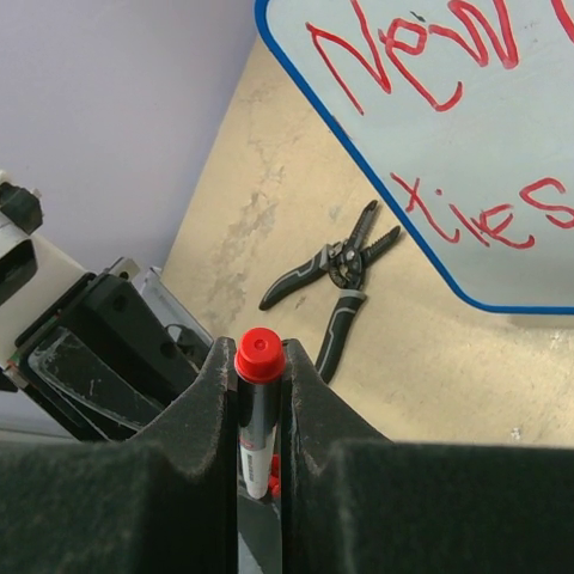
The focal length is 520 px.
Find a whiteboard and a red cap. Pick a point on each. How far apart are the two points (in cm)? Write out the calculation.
Whiteboard: pixel (547, 122), depth ≈ 18.9 cm
Red cap: pixel (258, 352), depth ≈ 11.9 cm
Offset across the image ≈ 12.9 cm
Depth offset = 18.9 - 11.9 = 7.0 cm
Distance = sqrt(offset across the image^2 + depth offset^2) = sqrt(12.9^2 + 7.0^2) = 14.7 cm
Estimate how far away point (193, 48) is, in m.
0.72
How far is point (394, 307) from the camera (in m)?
0.39
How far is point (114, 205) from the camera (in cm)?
73.7
